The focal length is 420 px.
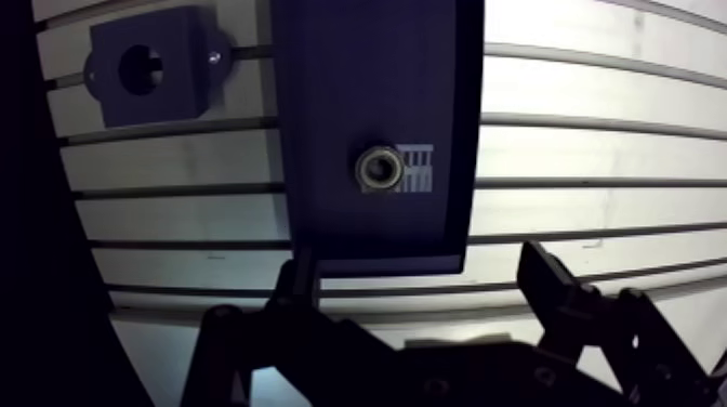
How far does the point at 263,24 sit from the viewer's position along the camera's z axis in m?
0.249

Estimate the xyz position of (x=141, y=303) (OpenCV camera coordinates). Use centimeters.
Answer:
(-20.1, 9.3, 36.1)

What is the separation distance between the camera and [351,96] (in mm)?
266

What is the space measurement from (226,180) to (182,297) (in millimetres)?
132

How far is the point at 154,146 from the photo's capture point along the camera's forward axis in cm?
28.9

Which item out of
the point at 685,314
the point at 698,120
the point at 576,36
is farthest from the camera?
the point at 685,314

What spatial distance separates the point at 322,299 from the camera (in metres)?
0.354

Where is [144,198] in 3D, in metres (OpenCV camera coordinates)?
(-0.165, -0.007, 0.309)

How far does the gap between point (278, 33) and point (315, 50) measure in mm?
32

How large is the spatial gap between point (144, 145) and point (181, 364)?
0.754 ft

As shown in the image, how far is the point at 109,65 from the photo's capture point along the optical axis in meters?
0.235

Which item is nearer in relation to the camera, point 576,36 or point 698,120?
point 576,36

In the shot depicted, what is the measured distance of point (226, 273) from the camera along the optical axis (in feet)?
1.117

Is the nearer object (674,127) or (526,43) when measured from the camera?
(526,43)

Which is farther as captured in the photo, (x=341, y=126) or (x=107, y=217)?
(x=107, y=217)

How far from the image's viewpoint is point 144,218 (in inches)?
12.50

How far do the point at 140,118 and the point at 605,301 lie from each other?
0.280 meters

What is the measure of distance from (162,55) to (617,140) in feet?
1.116

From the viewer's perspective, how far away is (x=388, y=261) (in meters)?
0.298

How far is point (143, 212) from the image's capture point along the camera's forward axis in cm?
31.5

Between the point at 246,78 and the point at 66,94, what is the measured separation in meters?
0.155

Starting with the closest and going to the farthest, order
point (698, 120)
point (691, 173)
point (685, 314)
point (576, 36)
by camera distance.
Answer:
point (576, 36) < point (698, 120) < point (691, 173) < point (685, 314)

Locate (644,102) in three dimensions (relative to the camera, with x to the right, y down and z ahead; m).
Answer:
(0.238, -0.085, 0.263)
